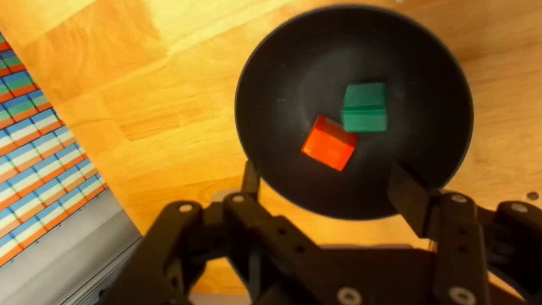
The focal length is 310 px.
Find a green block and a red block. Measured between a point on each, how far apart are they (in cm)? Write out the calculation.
Green block: pixel (365, 108), depth: about 23.3 cm
Red block: pixel (331, 144), depth: about 28.0 cm
Difference in the image plane: about 3.0 cm
Depth difference = 28.0 - 23.3 = 4.7 cm
Distance = sqrt(difference in the image plane^2 + depth difference^2) = sqrt(3.0^2 + 4.7^2) = 5.6 cm
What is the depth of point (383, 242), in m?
0.365
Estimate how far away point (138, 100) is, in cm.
39.1
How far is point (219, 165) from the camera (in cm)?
39.8
